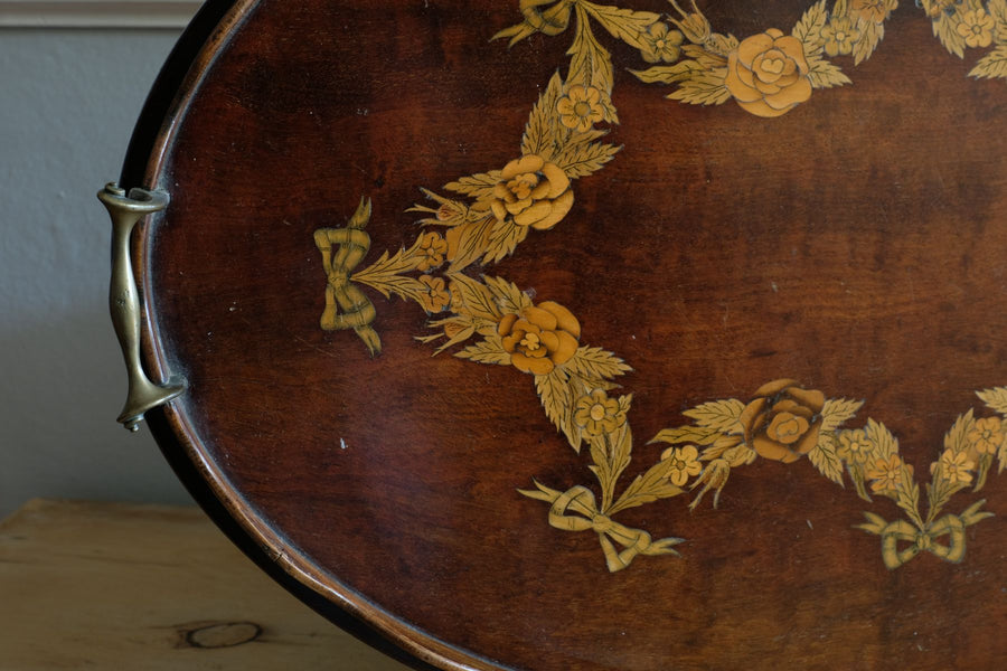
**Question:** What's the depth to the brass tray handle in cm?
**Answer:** ~60.8 centimeters

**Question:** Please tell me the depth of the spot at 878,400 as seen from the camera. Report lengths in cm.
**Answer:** ~64.6 centimeters

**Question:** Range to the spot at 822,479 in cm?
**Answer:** ~64.9 centimeters

